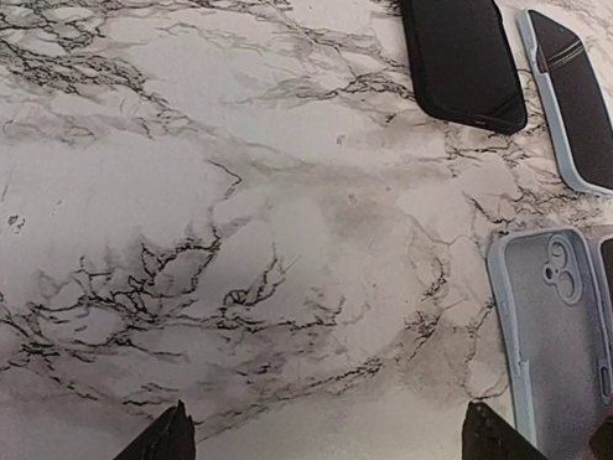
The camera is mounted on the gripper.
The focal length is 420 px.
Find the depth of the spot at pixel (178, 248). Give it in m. 0.155
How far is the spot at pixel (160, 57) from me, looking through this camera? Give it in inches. 6.8
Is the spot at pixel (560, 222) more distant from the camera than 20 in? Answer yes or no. No
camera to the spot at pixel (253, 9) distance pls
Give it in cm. 19.4
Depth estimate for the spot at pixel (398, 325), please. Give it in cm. 17.3
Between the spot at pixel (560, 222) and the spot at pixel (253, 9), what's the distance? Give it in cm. 21.4
